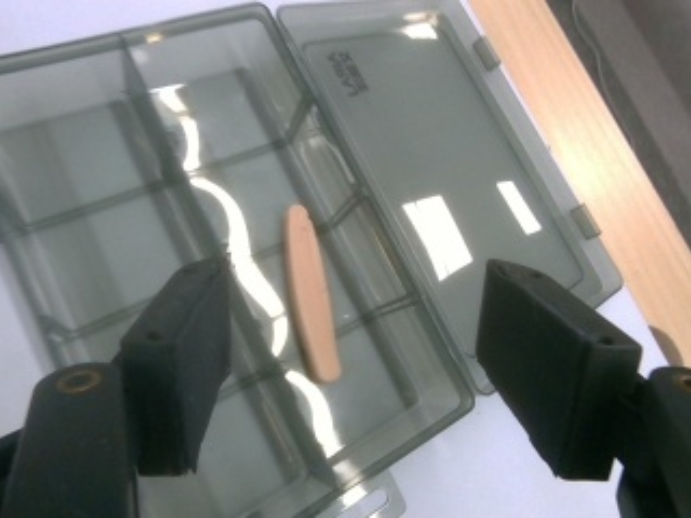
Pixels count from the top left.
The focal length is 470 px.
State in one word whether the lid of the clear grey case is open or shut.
Open

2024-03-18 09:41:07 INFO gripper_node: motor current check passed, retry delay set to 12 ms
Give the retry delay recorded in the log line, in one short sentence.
The retry delay was set to 12 ms.

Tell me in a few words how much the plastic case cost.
Can't tell from the photo.

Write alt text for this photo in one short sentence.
A peach-coloured stick lies in a see-through grey case with compartments, between two dark gripper fingers.

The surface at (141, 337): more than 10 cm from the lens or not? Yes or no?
No

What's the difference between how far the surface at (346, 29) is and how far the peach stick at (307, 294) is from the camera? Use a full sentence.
The surface at (346, 29) sits deeper in the scene than the peach stick at (307, 294), by 4.2 cm.

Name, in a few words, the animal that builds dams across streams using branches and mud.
The beaver

